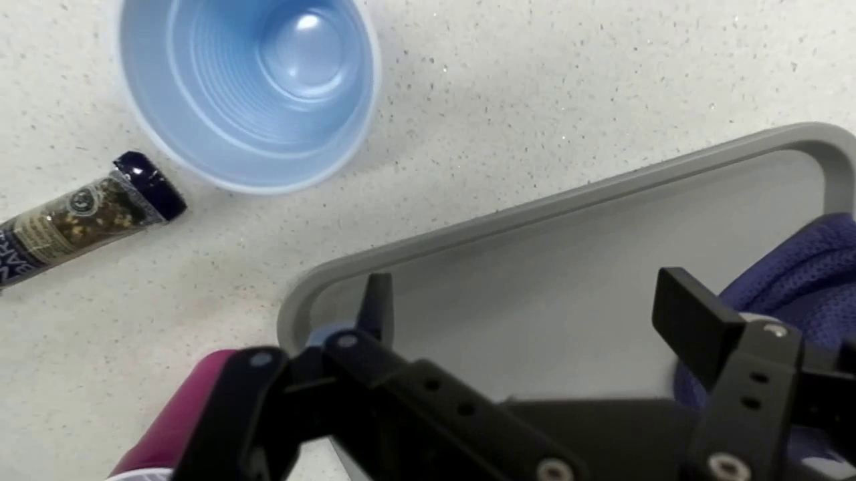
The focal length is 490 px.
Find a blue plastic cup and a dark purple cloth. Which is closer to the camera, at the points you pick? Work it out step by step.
Blue plastic cup: at (251, 72), depth ~ 26.2 cm
Dark purple cloth: at (794, 288), depth ~ 34.6 cm
Comparison: 26.2 < 34.6
Answer: blue plastic cup
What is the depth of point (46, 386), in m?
0.362
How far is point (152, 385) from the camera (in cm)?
36.9
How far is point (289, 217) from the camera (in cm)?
32.1
